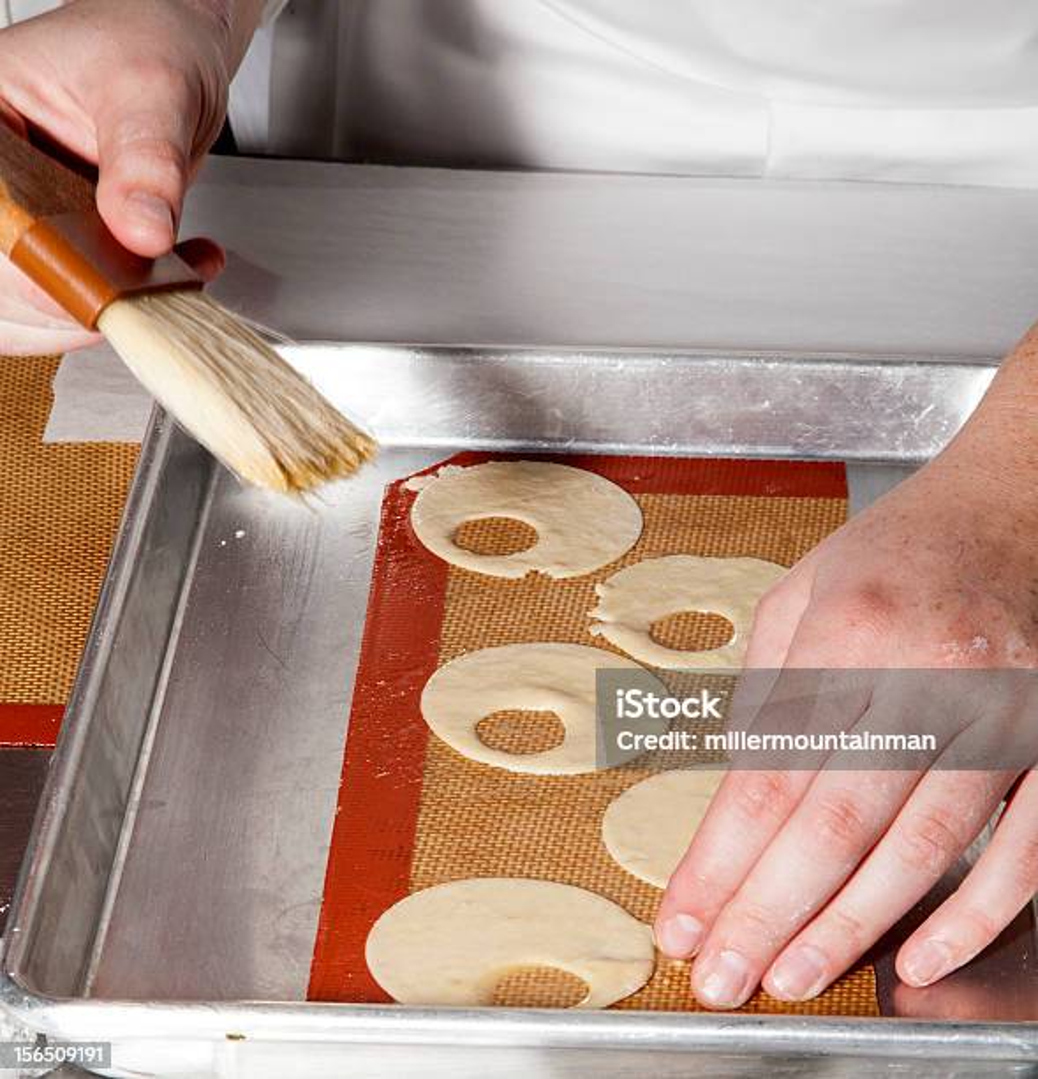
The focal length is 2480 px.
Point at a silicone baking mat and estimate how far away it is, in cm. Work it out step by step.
Position in the image: (501, 808)
Endpoints: (332, 998), (712, 459)
Size in the image = √((712 − 332)² + (998 − 459)²) = 659 px
Real size ≈ 21.0 cm
Depth = focal length × real size / size in the image = 2480 × 21.0 / 659 = 79.0 cm
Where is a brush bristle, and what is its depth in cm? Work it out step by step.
Position in the image: (233, 390)
Endpoints: (117, 302), (346, 475)
Size in the image = √((346 − 117)² + (475 − 302)²) = 287 px
Real size ≈ 8.3 cm
Depth = focal length × real size / size in the image = 2480 × 8.3 / 287 = 71.7 cm
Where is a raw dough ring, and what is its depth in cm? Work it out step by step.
Position in the image: (504, 940)
Endpoints: (367, 944), (649, 940)
Size in the image = √((649 − 367)² + (944 − 940)²) = 282 px
Real size ≈ 8.2 cm
Depth = focal length × real size / size in the image = 2480 × 8.2 / 282 = 72.1 cm
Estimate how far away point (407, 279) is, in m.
0.962
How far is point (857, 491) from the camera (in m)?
0.877
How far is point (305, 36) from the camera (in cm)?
101.2
